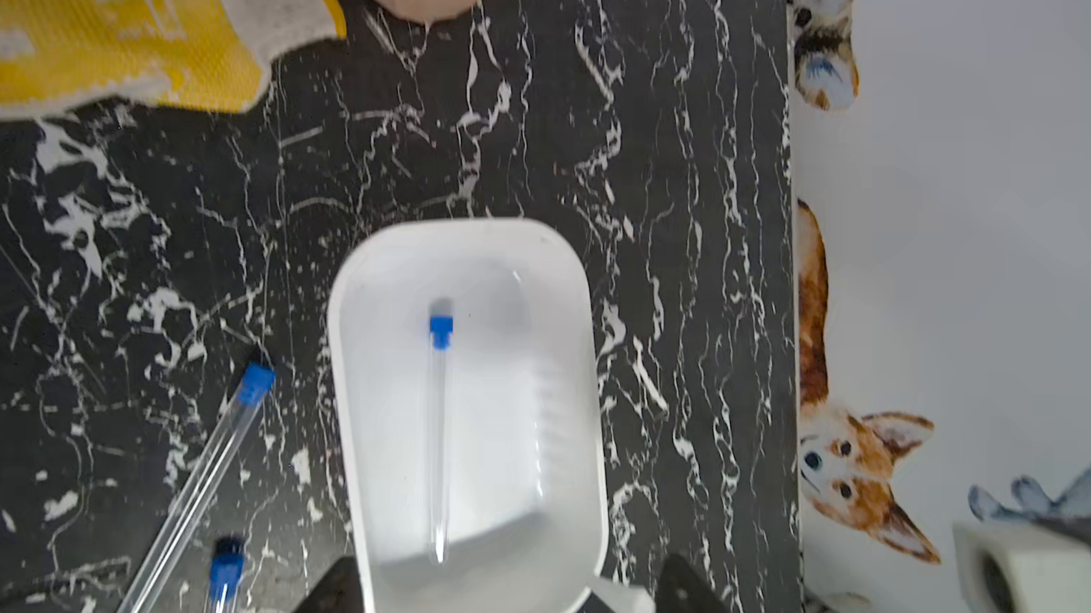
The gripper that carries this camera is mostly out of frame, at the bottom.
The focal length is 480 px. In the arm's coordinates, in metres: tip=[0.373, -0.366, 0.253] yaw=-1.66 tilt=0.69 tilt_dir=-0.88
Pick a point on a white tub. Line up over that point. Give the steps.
White tub: pixel (342, 411)
Going straight down, the gripper lands at: (342, 415)
Offset right in the image ≈ 0.000 m
Offset up in the image ≈ 0.002 m
Image right, in the arm's axes = (cos(yaw), sin(yaw)) = (cos(-1.66), sin(-1.66)) = (-0.089, -0.996)
Image up, in the arm's axes = (-sin(yaw), cos(yaw)) = (0.996, -0.089)
Move = offset right · image right + offset up · image up = 0.000 · (-0.089, -0.996) + 0.002 · (0.996, -0.089) = (0.002, 0.000) m
Target = tip + move = (0.373, -0.366) + (0.002, 0.000) = (0.375, -0.366) m
Distance to move = √(0.002² + 0.000²) = 0.002 m
Already lined up (within 0.02 m)? 0.002 < 0.02, so yes
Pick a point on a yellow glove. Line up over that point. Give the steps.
Yellow glove: pixel (49, 3)
Going straight down, the gripper lands at: (342, 415)
Offset right in the image ≈ -0.123 m
Offset up in the image ≈ 0.187 m
Image right, in the arm's axes = (cos(yaw), sin(yaw)) = (cos(-1.66), sin(-1.66)) = (-0.089, -0.996)
Image up, in the arm's axes = (-sin(yaw), cos(yaw)) = (0.996, -0.089)
Move = offset right · image right + offset up · image up = -0.123 · (-0.089, -0.996) + 0.187 · (0.996, -0.089) = (0.197, 0.106) m
Target = tip + move = (0.373, -0.366) + (0.197, 0.106) = (0.570, -0.260) m
Distance to move = √(0.197² + 0.106²) = 0.224 m
Already lined up (within 0.02 m)? 0.224 ≥ 0.02, so no
